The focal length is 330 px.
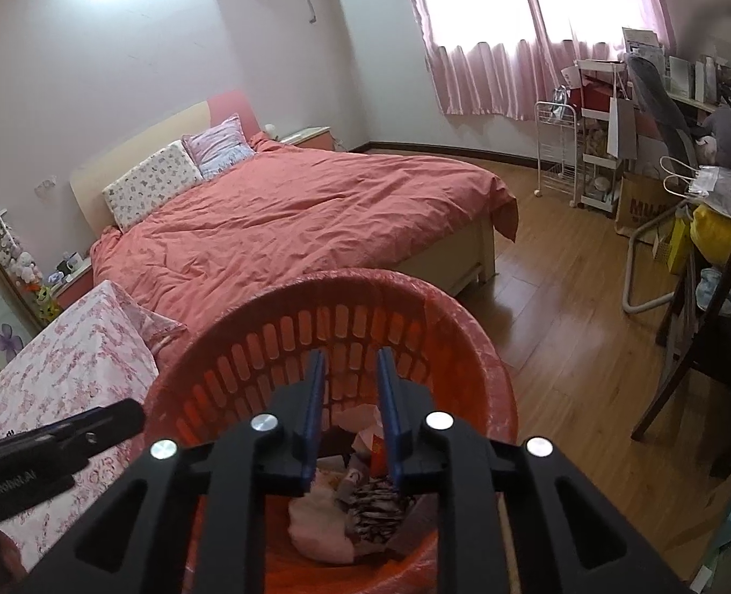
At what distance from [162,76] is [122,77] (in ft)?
1.072

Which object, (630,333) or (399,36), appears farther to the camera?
(399,36)

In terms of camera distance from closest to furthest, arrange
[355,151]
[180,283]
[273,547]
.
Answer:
[273,547]
[180,283]
[355,151]

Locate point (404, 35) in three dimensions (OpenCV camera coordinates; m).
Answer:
(0.347, -2.098, 2.042)

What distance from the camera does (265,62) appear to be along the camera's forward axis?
7.102 feet

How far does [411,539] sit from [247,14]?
319.4 centimetres

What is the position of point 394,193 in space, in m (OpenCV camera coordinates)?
(0.093, -0.325, 1.005)

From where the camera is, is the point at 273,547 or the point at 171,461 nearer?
the point at 171,461

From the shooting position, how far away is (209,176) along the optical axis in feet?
6.498

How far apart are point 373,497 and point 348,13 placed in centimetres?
338.9

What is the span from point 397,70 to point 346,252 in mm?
2416

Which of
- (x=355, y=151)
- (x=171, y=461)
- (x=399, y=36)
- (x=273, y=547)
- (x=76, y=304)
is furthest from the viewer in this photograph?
(x=355, y=151)

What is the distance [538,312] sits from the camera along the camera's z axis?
111.6 centimetres

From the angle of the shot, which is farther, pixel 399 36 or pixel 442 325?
pixel 399 36

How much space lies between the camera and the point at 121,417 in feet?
0.383

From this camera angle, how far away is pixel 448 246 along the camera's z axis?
105.6 cm

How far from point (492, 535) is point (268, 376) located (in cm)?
32.1

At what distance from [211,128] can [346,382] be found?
2425 mm

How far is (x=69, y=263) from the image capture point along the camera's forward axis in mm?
1611

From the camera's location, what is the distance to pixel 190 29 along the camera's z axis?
1645 mm

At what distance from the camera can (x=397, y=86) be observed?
2.468m

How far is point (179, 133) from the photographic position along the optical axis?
1916 millimetres

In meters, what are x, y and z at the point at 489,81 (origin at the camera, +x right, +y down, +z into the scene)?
(0.873, -1.459, 1.796)
